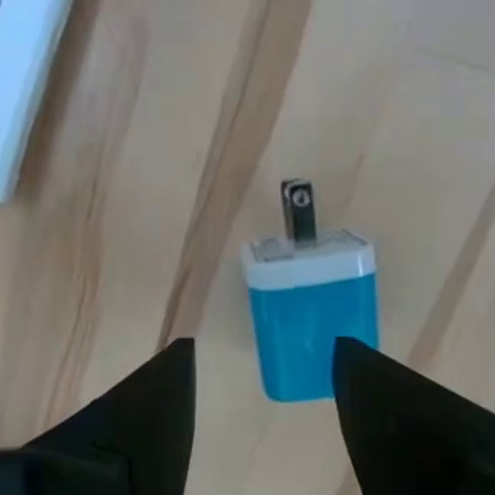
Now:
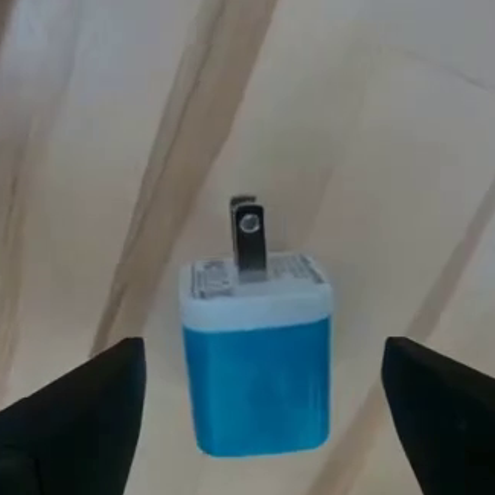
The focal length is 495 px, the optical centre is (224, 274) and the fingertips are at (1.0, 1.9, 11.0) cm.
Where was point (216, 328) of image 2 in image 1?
[277, 286]
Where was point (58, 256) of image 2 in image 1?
[131, 246]
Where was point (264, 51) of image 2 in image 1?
[299, 62]
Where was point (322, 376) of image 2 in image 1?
[370, 324]
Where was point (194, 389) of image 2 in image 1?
[260, 341]
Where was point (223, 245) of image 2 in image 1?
[275, 225]
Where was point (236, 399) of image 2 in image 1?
[297, 348]
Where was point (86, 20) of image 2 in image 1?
[150, 45]
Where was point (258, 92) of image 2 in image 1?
[297, 97]
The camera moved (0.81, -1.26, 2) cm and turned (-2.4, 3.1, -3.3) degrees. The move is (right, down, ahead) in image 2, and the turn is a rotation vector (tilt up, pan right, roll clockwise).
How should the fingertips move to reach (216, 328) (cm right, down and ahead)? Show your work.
In image 1: (277, 286)
Lens distortion: small
Corrected for the turn = (277, 286) rotated by (2.4, -3.1, 3.3) degrees = (250, 268)
Disparity in y = 268 - 328 = -60 px
Pixels from centre = 268 - 274 = -6 px
Depth = (focal length · move down - pixels from centre · move ahead) / disparity = (495 · (-1.26) - (-6) · 2) / (-60) = (-623.7 - (-12)) / (-60) = -611.7 / (-60) = 10.2 cm
Right of the camera = (x - centre x) · depth / focal length = (216 - 224) · 10.2 / 495 = -0.2 cm
Down from the camera = (y - centre y) · depth / focal length = (328 - 274) · 10.2 / 495 = 1.1 cm
Offset = (right, down, depth) - fingertips = (-0.2, 1.1, 10.2) - (1.0, 1.9, 11.0) = (-1.2, -0.8, -0.8) cm
Would closing now pinch that exact spot? maybe
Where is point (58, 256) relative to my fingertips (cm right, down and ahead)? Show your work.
In image 1: (131, 246)
Lens distortion: small
Corrected for the turn = (131, 246) rotated by (2.4, -3.1, 3.3) degrees = (105, 219)
Disparity in x = 105 - 58 = 47 px
Pixels from centre = 105 - 224 = -119 px
Depth = (focal length · move right - pixels from centre · move ahead) / disparity = (495 · 0.81 - (-119) · 2) / 47 = (400.95 - (-238)) / 47 = 638.95 / 47 = 13.6 cm
Right of the camera = (x - centre x) · depth / focal length = (58 - 224) · 13.6 / 495 = -4.6 cm
Down from the camera = (y - centre y) · depth / focal length = (256 - 274) · 13.6 / 495 = -0.5 cm
Offset = (right, down, depth) - fingertips = (-4.6, -0.5, 13.6) - (1.0, 1.9, 11.0) = (-5.6, -2.4, 2.6) cm
Would closing now pinch that exact spot? no
